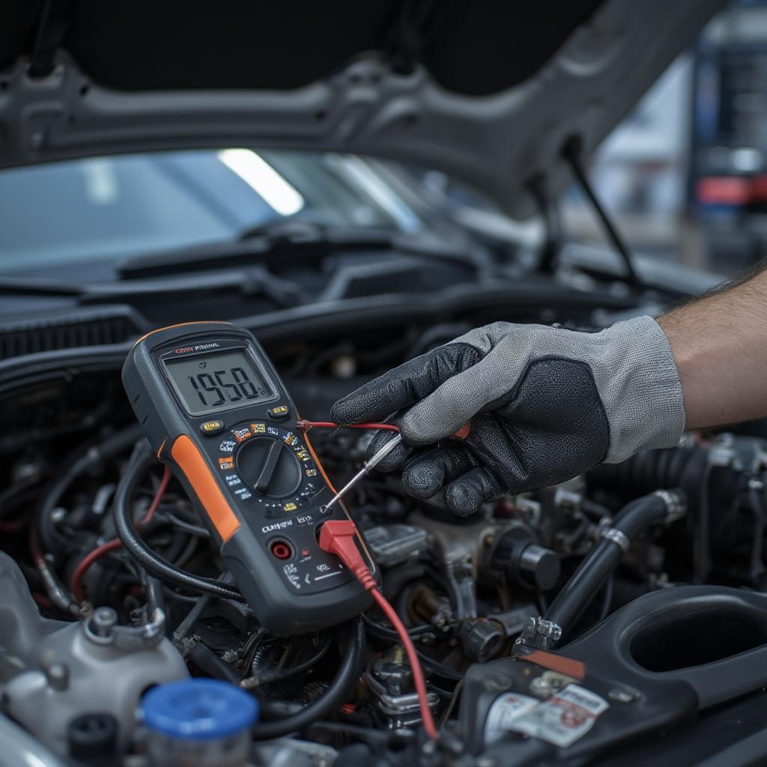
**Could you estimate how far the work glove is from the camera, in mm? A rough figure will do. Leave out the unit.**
838

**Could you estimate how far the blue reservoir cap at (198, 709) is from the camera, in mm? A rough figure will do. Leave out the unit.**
686

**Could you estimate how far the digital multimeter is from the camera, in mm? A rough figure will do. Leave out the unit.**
822

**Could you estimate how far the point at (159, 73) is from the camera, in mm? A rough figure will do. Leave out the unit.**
1153

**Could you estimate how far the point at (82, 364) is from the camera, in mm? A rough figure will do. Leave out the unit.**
990

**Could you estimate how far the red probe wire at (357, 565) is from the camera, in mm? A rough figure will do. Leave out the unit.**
791

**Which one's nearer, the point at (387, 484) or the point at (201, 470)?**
point at (201, 470)

